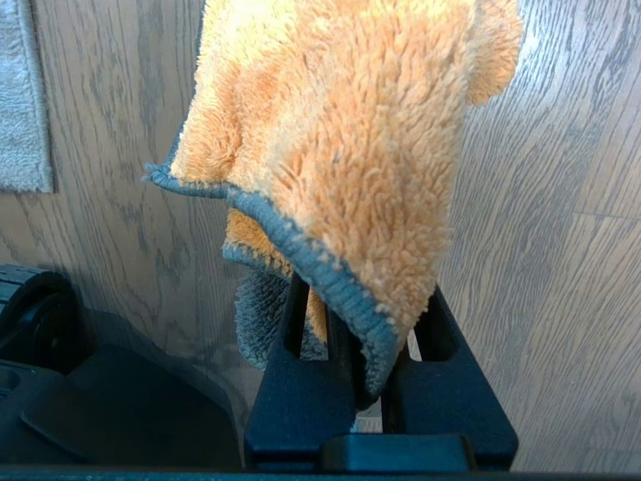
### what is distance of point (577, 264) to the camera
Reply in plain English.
Roughly 453 millimeters.

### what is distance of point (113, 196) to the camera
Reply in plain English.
Roughly 455 millimeters.

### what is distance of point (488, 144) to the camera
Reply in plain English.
Roughly 406 millimeters.

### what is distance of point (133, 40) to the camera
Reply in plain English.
Roughly 390 millimeters.

